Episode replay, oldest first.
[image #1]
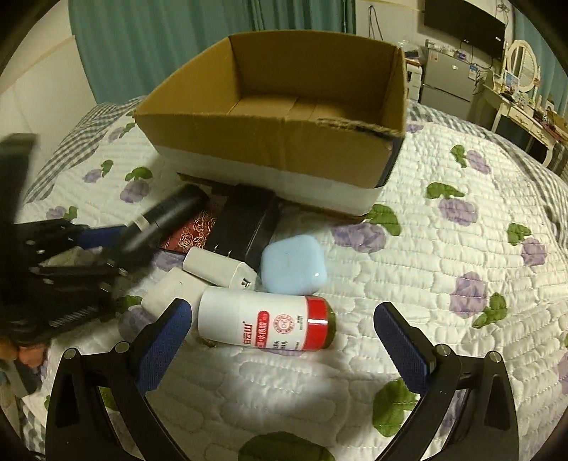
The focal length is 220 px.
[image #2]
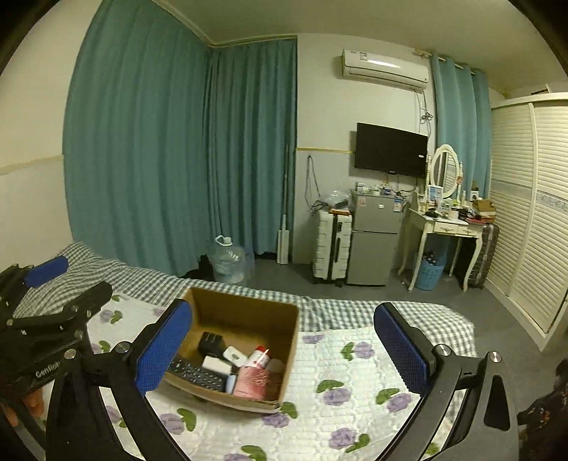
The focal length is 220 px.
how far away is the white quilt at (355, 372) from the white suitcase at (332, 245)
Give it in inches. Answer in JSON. {"result_in": 56.7}
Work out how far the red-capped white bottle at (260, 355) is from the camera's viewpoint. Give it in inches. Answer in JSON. {"result_in": 14.3}
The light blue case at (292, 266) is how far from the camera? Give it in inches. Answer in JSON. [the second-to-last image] {"result_in": 6.2}
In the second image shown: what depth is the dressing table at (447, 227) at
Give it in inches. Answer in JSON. {"result_in": 58.0}
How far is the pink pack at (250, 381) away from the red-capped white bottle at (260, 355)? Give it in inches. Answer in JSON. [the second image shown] {"result_in": 2.6}
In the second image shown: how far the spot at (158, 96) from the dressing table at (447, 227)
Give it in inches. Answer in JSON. {"result_in": 100.0}
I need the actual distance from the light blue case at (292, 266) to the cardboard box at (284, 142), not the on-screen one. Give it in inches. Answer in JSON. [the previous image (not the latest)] {"result_in": 3.4}
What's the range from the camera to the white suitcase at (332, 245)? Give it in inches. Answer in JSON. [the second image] {"result_in": 69.1}
